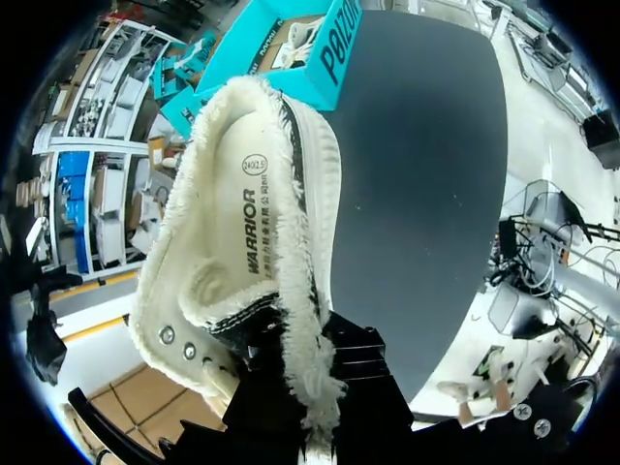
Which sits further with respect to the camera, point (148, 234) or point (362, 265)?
point (148, 234)

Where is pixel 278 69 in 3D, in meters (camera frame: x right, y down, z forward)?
(-0.108, -0.452, 0.392)

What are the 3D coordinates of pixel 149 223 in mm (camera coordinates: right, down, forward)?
(-1888, -189, 1693)

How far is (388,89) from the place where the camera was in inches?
12.61

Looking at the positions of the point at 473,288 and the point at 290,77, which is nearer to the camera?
the point at 290,77

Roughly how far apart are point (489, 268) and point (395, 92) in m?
0.963

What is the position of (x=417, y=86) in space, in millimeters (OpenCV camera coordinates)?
(202, -318, 298)

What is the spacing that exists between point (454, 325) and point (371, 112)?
46.7cm

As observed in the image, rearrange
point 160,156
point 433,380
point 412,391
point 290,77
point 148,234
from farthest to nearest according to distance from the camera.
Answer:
point 148,234 > point 160,156 > point 433,380 > point 412,391 > point 290,77

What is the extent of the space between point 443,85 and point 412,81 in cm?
7.0

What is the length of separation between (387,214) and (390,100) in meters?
0.239

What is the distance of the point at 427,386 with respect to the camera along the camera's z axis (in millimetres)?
1076

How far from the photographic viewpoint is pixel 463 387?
3.049ft

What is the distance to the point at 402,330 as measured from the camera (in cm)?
37.1

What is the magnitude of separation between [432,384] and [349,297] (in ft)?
4.573

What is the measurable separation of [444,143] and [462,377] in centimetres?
159.7

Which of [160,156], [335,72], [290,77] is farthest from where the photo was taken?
[160,156]

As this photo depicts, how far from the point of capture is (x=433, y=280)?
1.116 feet

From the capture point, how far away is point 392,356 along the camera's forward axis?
15.09 inches

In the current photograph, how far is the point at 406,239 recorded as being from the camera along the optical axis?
35.2cm

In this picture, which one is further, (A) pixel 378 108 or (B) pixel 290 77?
(A) pixel 378 108

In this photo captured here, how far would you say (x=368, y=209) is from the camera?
371 mm

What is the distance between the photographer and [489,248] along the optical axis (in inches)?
11.47
